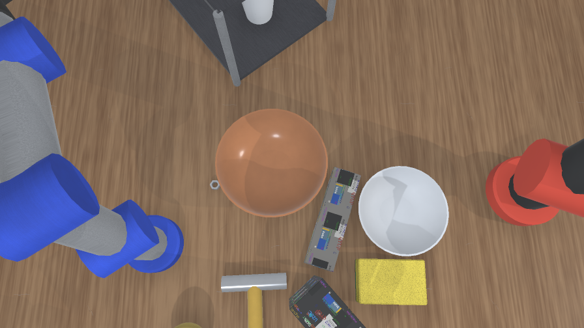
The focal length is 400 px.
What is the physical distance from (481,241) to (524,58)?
390mm

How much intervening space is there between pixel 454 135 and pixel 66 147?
0.74m

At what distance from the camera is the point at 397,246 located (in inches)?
27.32

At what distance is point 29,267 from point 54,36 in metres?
0.46

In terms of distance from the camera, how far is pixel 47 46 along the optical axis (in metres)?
0.48

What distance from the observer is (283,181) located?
737 millimetres

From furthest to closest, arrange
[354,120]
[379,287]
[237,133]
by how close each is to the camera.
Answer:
[354,120]
[237,133]
[379,287]

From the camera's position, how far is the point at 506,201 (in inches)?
27.61

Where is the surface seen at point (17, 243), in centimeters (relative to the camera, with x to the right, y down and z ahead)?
(-25.1, 7.3, 36.5)

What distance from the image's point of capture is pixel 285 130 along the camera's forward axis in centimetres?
73.9

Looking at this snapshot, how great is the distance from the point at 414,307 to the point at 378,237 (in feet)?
0.44

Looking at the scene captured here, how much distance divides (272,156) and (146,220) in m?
0.26

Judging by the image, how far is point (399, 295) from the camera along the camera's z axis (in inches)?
25.82

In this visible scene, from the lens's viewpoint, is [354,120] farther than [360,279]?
Yes

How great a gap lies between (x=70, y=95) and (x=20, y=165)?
1.490 feet

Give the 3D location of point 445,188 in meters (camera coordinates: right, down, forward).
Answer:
(0.286, 0.045, 0.741)

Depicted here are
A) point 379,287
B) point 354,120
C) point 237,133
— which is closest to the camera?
point 379,287

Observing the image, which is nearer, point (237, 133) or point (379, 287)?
point (379, 287)

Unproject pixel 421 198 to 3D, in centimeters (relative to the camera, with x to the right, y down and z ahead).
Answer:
(23.5, 6.3, 72.5)

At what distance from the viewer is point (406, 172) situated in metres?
0.71

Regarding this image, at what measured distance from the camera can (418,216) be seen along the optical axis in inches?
28.47

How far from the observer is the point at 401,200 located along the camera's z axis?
2.398 ft

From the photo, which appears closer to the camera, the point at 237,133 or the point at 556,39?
the point at 237,133
